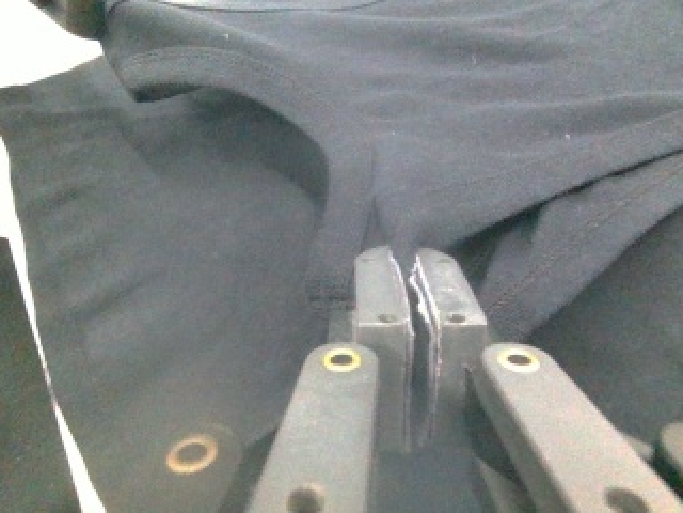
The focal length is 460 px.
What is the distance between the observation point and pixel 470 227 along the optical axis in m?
0.161

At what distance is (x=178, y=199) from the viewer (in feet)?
0.710

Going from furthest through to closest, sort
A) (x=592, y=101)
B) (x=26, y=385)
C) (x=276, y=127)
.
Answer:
1. (x=26, y=385)
2. (x=276, y=127)
3. (x=592, y=101)

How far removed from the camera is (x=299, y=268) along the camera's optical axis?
7.18 inches

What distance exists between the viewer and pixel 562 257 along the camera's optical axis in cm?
15.2

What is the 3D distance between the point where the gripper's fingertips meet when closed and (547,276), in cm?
6.6

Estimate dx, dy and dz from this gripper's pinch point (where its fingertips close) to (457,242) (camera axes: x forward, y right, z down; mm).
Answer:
(49, 28, -13)

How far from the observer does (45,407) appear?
24.3cm

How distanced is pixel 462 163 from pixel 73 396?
0.551 feet

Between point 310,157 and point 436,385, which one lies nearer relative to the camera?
point 436,385

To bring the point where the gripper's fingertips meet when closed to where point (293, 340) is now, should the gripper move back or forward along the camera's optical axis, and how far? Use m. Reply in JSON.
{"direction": "forward", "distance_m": 0.055}

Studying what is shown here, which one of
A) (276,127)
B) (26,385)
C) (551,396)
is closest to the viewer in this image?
(551,396)

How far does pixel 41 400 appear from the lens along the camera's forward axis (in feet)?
0.805

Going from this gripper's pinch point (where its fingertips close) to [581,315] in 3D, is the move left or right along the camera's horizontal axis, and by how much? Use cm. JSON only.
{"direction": "right", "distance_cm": 7.0}

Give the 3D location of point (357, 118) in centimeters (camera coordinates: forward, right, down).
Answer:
(20.3, 0.7, -6.0)

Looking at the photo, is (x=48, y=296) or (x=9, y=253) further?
(x=9, y=253)

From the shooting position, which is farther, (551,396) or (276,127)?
(276,127)

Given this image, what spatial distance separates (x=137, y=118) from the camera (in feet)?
0.840

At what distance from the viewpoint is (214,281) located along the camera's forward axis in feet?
0.609

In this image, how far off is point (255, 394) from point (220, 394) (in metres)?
0.013

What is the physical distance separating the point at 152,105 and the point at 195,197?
8.1cm

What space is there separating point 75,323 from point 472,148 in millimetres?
172

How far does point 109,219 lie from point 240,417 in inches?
4.69

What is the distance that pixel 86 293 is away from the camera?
0.192 meters

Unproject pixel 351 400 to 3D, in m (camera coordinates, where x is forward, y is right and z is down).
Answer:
(0.063, 0.001, 0.020)

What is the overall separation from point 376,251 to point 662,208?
0.113 meters

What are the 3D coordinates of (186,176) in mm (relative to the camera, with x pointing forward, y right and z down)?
(224, -74, -38)
